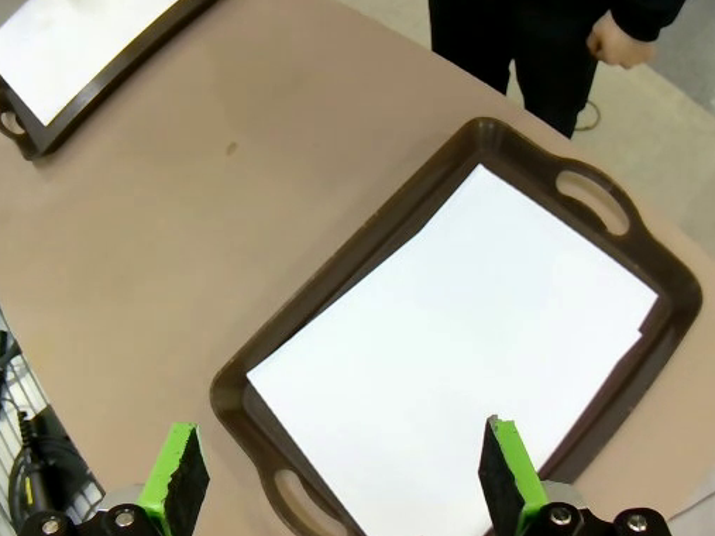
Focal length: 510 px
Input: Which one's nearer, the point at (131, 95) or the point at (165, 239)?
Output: point at (165, 239)
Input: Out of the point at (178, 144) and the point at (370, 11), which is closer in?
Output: point at (178, 144)
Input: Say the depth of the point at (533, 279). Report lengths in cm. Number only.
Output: 45.7
